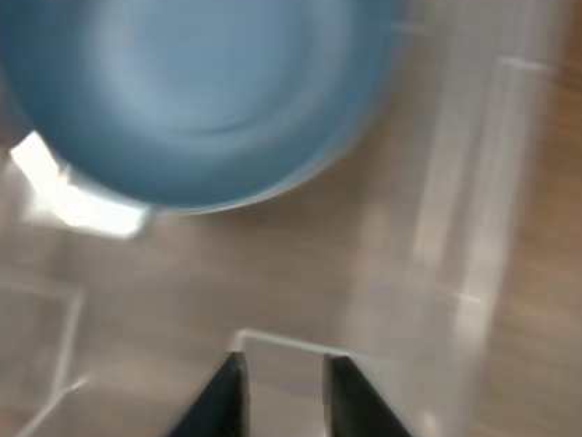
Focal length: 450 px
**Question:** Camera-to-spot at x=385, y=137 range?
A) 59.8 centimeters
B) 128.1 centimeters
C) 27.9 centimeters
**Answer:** C

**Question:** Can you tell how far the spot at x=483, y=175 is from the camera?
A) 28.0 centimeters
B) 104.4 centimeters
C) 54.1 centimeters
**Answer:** A

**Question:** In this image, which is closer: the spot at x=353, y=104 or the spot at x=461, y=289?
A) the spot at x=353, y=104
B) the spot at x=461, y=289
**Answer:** A

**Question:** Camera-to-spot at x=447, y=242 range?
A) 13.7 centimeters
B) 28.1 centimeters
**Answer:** B

